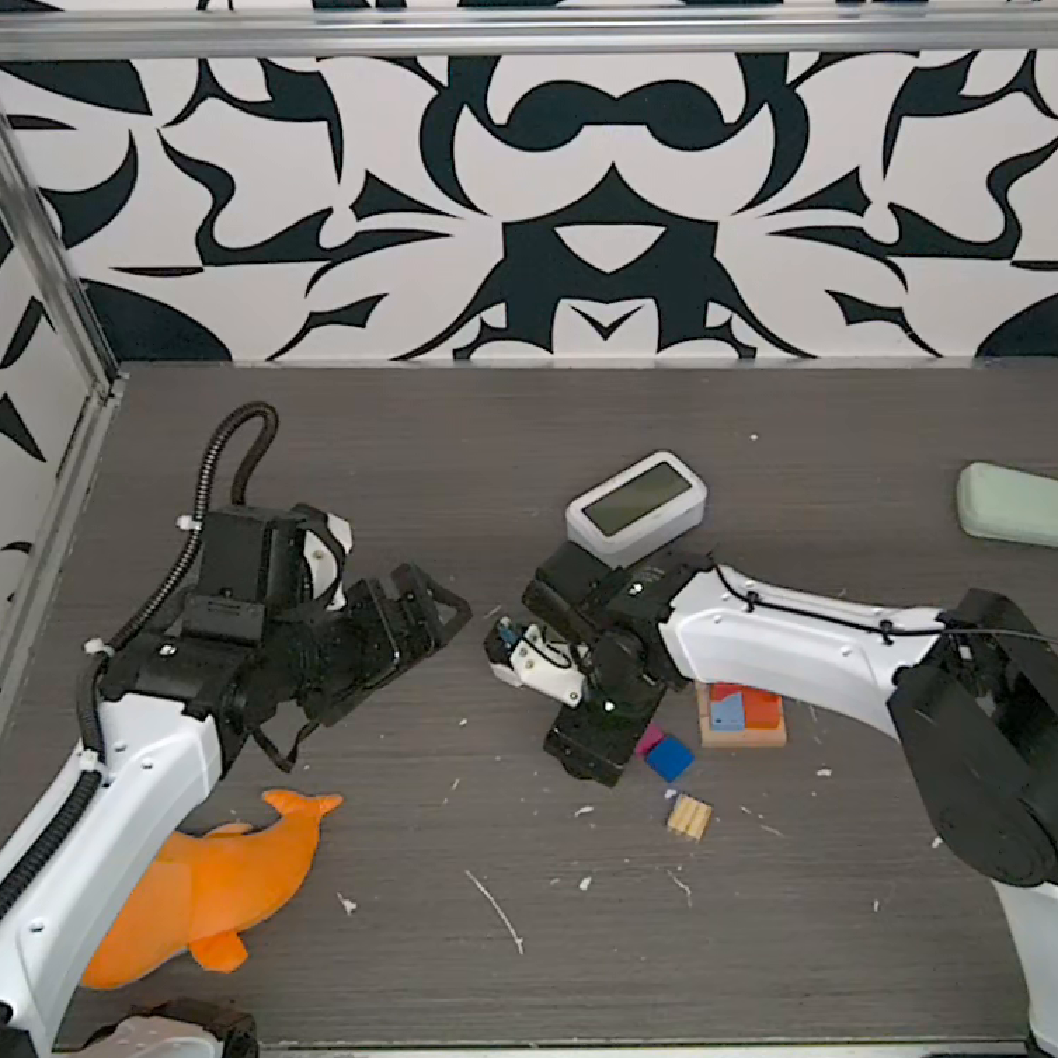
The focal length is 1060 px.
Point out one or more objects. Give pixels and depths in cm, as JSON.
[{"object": "small natural wood cube", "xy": [688, 817], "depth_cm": 88.3}, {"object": "pale green case", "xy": [1020, 503], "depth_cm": 108.3}]
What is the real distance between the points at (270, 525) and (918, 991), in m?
0.603
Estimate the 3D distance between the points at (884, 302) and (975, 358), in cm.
15.3
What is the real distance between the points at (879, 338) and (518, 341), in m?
0.427
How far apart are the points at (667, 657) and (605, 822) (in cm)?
27.2
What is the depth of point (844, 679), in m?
0.578
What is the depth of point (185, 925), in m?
0.788
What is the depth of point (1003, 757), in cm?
53.1
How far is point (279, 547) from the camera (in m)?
0.659
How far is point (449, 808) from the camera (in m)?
0.905
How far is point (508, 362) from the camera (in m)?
1.270
